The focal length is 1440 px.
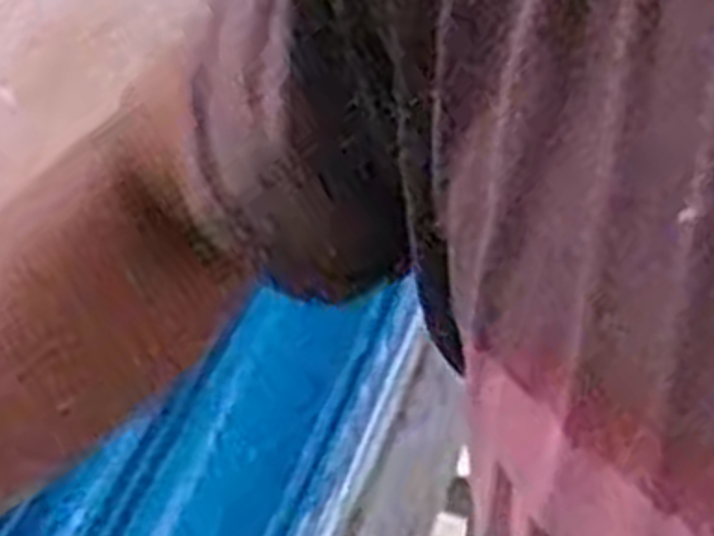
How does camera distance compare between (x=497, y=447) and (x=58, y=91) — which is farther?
(x=58, y=91)

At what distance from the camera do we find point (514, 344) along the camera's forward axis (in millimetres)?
289

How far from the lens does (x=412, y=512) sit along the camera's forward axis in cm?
83.1

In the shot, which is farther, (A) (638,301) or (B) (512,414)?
(B) (512,414)

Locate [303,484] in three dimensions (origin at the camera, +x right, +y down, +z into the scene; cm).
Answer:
(-2.9, 11.5, 76.7)

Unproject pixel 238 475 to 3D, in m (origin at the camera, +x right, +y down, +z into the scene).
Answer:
(-0.063, 0.110, 0.762)

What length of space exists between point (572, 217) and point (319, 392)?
21.20 inches

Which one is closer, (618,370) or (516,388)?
(618,370)

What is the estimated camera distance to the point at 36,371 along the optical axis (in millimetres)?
457

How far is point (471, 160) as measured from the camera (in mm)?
291

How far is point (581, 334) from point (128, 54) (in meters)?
0.946

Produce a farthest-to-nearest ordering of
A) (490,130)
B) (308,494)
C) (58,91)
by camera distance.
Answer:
(58,91)
(308,494)
(490,130)

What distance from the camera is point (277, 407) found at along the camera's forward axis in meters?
0.785

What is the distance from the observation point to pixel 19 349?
452 millimetres

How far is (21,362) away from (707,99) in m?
0.276

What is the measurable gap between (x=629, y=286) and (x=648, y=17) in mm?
47

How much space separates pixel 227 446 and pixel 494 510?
18.22 inches

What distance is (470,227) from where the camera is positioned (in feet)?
0.974

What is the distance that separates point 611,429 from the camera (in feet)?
0.879

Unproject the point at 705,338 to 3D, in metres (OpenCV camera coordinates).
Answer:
(0.058, 0.012, 0.247)

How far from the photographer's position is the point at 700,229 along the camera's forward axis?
0.242 m

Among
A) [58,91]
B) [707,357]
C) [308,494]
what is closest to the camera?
[707,357]

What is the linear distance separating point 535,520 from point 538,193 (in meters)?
0.070
